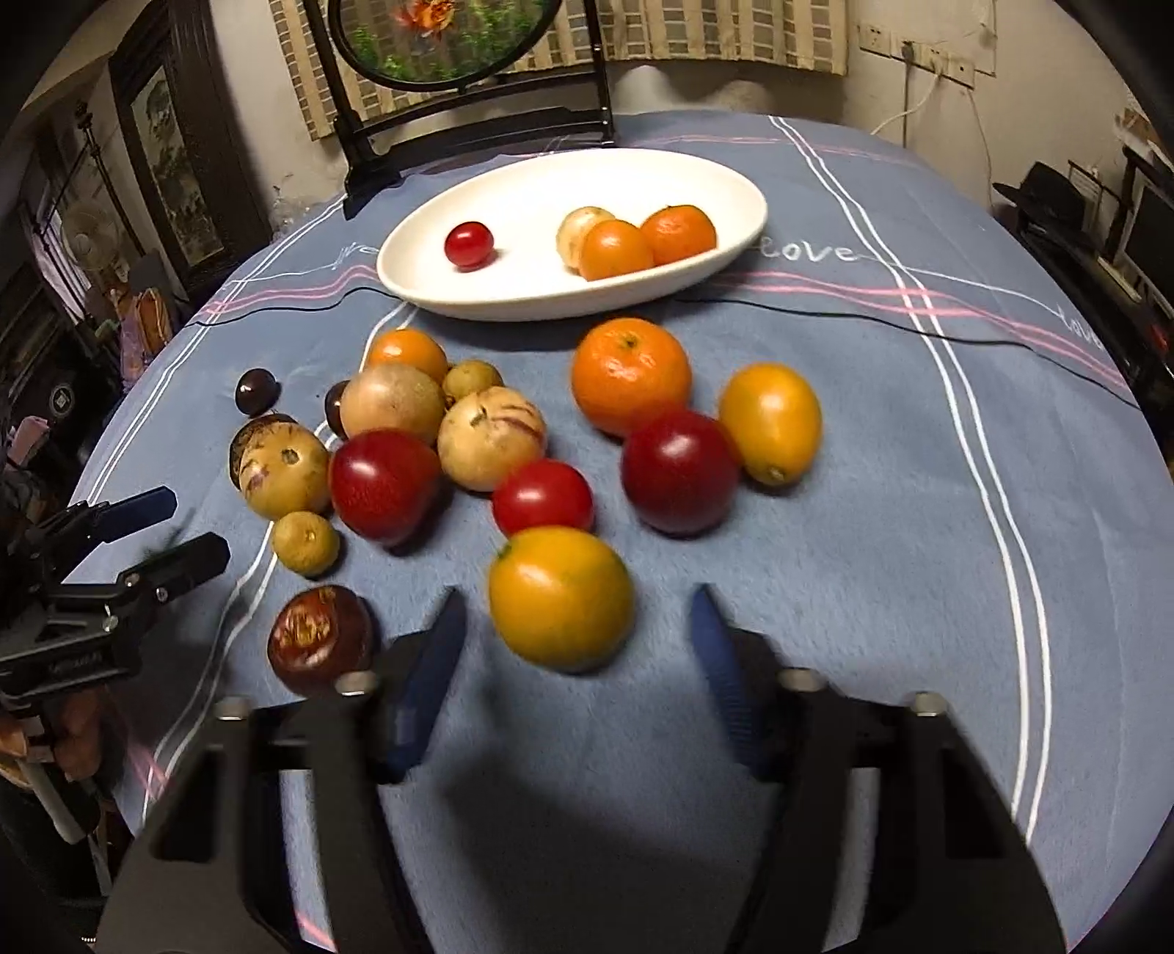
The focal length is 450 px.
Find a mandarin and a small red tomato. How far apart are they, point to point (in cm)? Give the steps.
Mandarin: pixel (629, 369), depth ≈ 14.9 cm
Small red tomato: pixel (544, 492), depth ≈ 13.2 cm
Difference across the image ≈ 4.9 cm
Depth difference = 14.9 - 13.2 = 1.7 cm
Distance = √(difference across the image² + depth difference²) = √(4.9² + 1.7²) = 5.2 cm
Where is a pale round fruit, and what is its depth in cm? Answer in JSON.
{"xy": [303, 538], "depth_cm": 14.5}
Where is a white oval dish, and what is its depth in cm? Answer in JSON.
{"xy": [523, 200], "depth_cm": 31.8}
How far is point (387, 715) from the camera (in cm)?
6.9
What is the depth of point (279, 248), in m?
0.417
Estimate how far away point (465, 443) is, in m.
0.150
